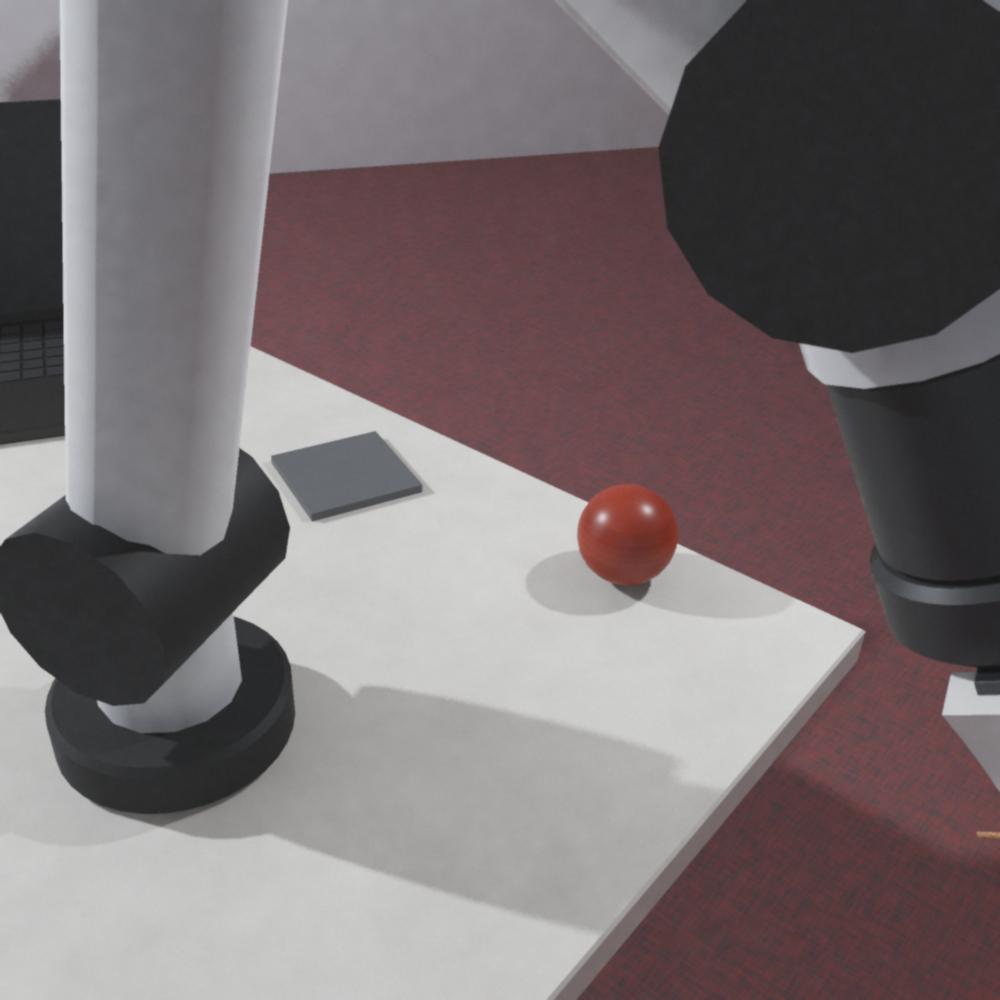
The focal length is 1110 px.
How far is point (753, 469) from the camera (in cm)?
247.6
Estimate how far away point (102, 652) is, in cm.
53.8
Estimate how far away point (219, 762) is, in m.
0.582
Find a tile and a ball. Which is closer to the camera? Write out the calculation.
Tile: pixel (345, 475), depth ≈ 85.9 cm
Ball: pixel (627, 534), depth ≈ 72.5 cm
Comparison: 72.5 < 85.9
Closer: ball
